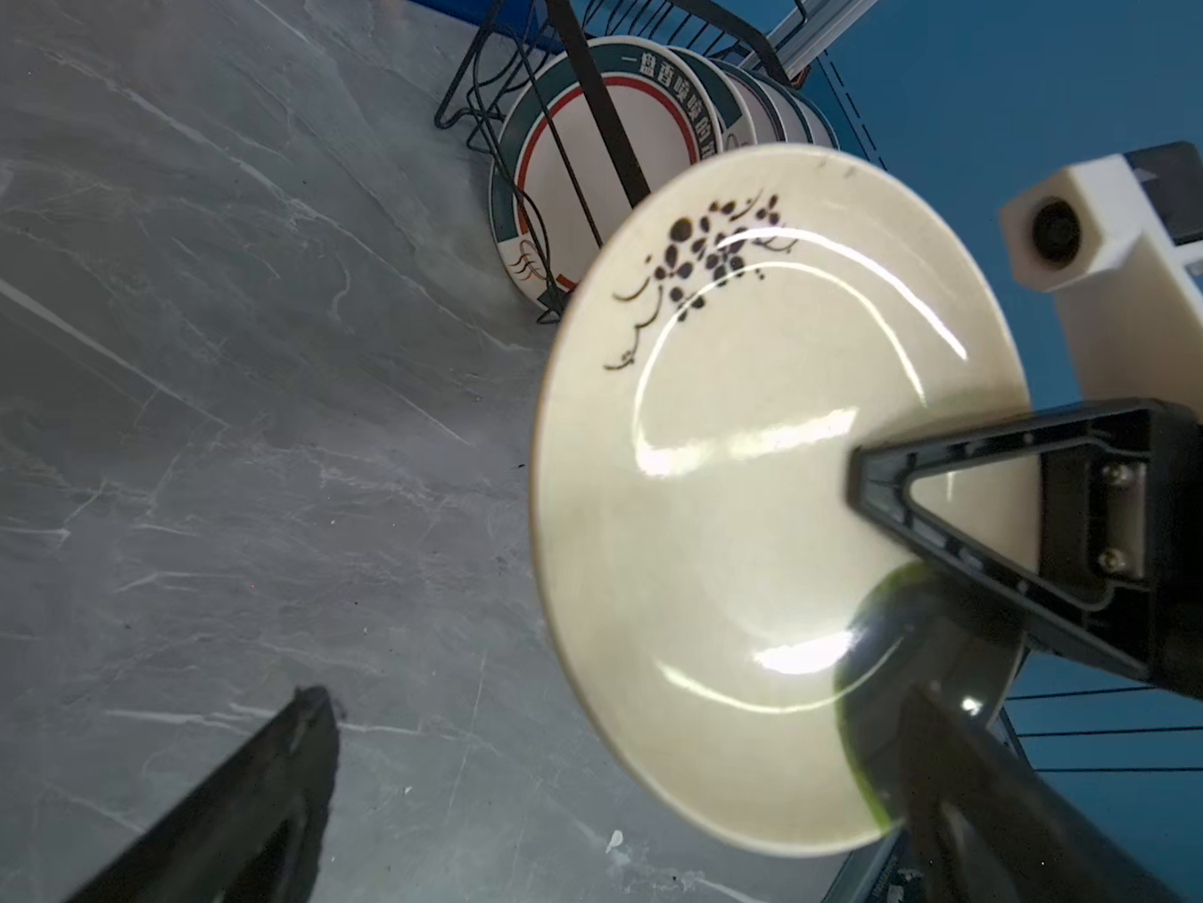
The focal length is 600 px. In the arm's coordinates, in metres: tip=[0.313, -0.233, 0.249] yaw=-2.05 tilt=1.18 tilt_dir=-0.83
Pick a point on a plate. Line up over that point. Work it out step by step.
Plate: at (781, 329)
Going straight down, the gripper lands at: (235, 776)
Error right in the image ≈ 0.044 m
Error up in the image ≈ 0.086 m
Image right, in the arm's axes = (cos(yaw), sin(yaw)) = (cos(-2.05), sin(-2.05)) = (-0.461, -0.887)
Image up, in the arm's axes = (-sin(yaw), cos(yaw)) = (0.887, -0.461)
Move = error right * image right + error up * image up = 0.044 * (-0.461, -0.887) + 0.086 * (0.887, -0.461) = (0.056, -0.079) m
Target = tip + move = (0.313, -0.233) + (0.056, -0.079) = (0.369, -0.312) m
Length of the move = sqrt(0.056^2 + (-0.079)^2) = 0.097 m
Lined up before the move (within 0.02 m)? 0.097 >= 0.02, so no
